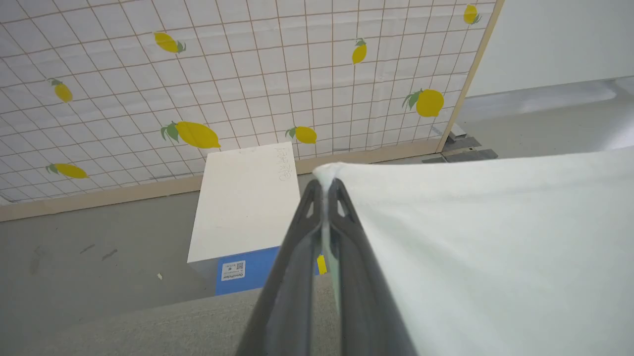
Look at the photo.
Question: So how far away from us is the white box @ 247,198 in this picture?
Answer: 53.1 cm

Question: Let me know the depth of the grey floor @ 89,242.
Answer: 64.0 cm

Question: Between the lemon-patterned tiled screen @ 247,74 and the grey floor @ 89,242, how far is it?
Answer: 63.5 cm

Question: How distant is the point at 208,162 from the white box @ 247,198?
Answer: 16.6 cm

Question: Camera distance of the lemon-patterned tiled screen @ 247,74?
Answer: 49.9 cm

